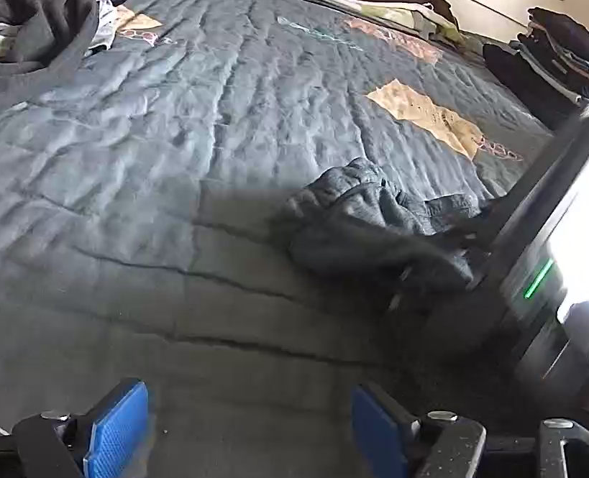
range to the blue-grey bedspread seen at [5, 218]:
310 mm.
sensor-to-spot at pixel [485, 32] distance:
1679 mm.
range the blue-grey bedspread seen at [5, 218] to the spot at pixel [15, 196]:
26 mm.
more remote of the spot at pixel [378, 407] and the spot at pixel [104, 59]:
The spot at pixel [104, 59].
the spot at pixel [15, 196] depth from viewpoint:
330 mm.
